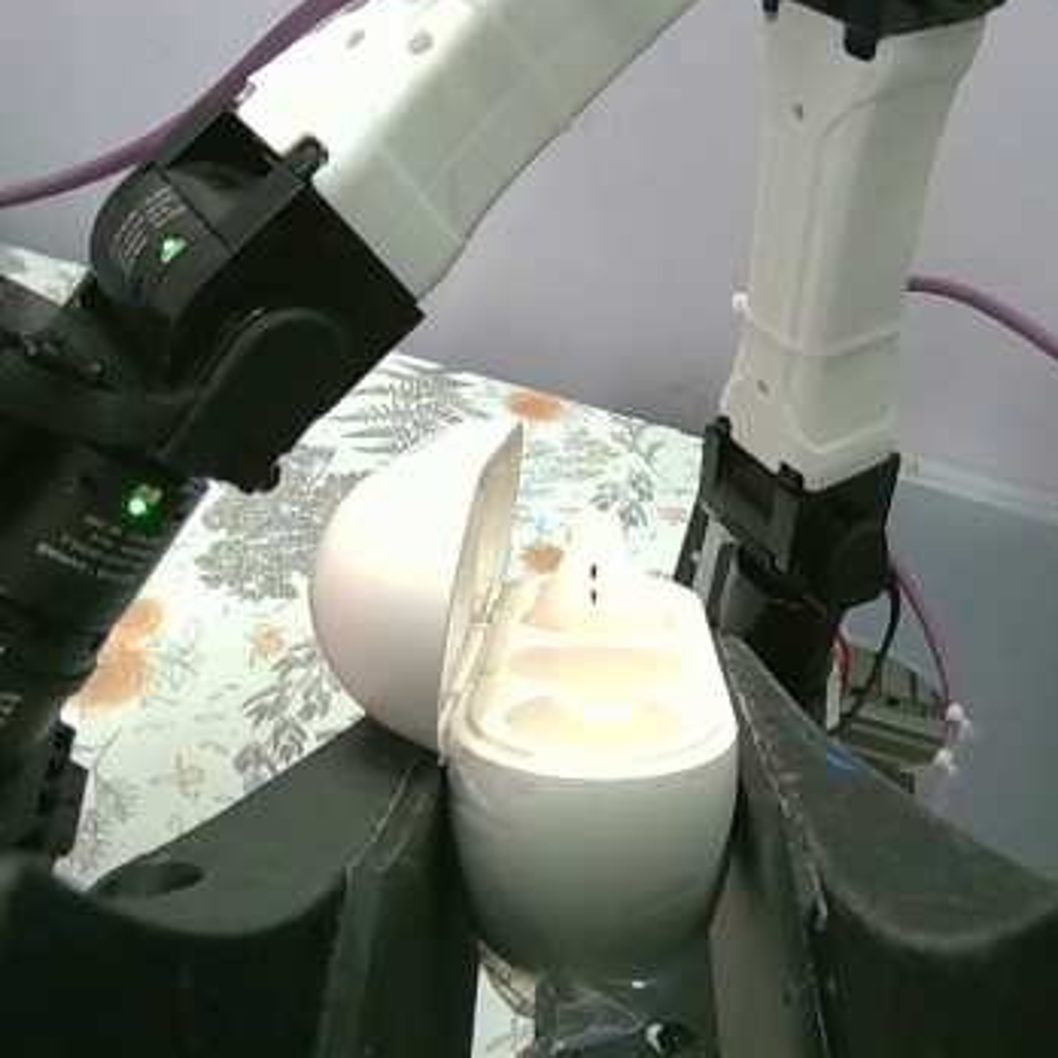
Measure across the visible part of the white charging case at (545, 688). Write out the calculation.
Physical span ≈ 5.0 cm
Edges: (412, 454), (691, 943)
Apparent span = √((691 - 412)² + (943 - 454)²) = 563 px
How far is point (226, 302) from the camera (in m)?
0.298
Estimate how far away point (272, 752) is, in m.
0.512
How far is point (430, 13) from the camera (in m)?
0.309
